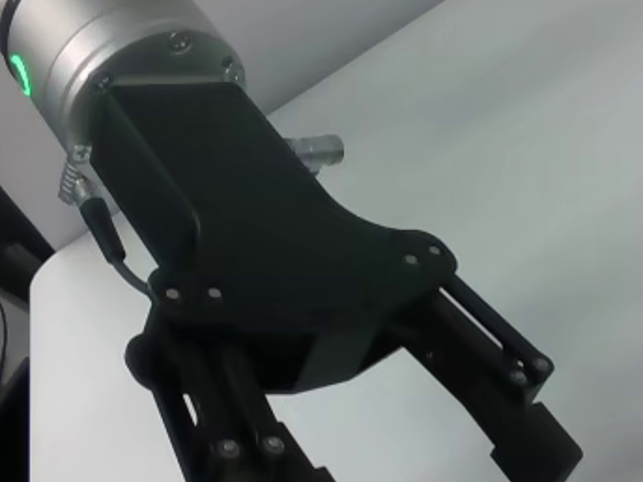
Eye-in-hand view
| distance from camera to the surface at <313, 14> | 27.7 in |
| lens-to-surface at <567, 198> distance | 19.1 in |
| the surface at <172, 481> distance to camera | 18.9 in |
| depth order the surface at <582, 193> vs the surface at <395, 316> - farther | The surface at <582, 193> |
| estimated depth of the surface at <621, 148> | 19.4 in |
